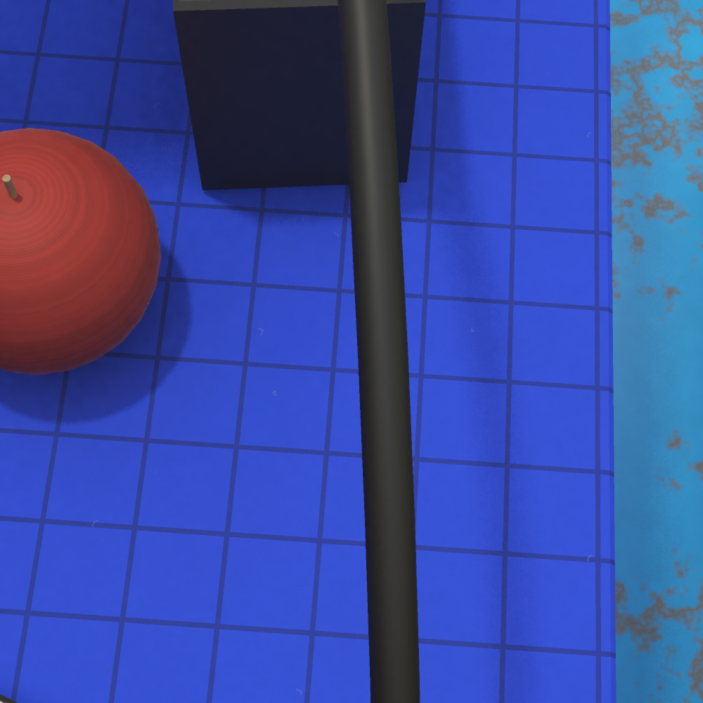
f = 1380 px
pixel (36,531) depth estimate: 459 millimetres
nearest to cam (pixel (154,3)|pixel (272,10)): Pixel (272,10)
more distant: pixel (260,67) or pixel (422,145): Pixel (422,145)
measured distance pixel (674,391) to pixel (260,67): 879 millimetres
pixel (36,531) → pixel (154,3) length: 218 millimetres
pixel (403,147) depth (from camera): 490 millimetres
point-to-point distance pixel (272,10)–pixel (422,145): 121 millimetres
